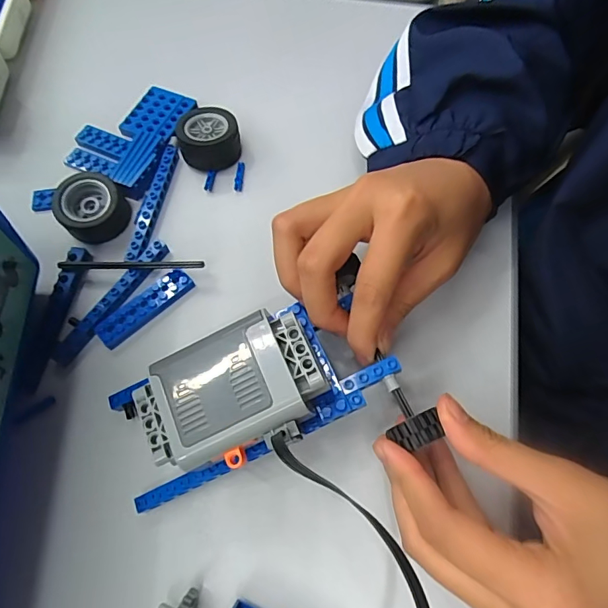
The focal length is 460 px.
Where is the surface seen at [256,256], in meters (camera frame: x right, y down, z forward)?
(-0.031, -0.032, 0.302)

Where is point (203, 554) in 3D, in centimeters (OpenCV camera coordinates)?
(-5.0, 12.6, 22.9)

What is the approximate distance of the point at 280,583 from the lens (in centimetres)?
22.5

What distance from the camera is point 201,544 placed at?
0.231 metres

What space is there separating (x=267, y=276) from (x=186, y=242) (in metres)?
0.059

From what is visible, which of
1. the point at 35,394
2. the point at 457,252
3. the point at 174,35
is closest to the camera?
the point at 457,252

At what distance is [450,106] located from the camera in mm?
268

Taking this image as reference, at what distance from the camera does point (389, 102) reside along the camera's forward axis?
0.294m

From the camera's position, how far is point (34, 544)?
0.760 feet

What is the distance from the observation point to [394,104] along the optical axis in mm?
291

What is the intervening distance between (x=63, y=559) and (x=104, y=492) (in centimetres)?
3.4

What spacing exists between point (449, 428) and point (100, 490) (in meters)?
0.185

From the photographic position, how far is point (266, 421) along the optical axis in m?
0.205

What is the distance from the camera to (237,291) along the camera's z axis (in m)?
0.293

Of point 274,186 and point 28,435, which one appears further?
point 274,186

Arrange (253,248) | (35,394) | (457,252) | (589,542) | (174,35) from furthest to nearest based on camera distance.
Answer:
(174,35)
(253,248)
(35,394)
(457,252)
(589,542)

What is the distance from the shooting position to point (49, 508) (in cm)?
23.9

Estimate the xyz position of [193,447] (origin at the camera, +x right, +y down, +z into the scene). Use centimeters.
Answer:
(-5.0, 6.5, 20.6)

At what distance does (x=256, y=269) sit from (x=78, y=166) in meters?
0.155

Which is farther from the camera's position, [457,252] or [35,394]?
[35,394]

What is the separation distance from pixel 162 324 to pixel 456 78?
0.775 feet

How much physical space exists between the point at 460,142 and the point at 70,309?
25.3 centimetres

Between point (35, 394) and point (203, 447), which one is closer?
point (203, 447)
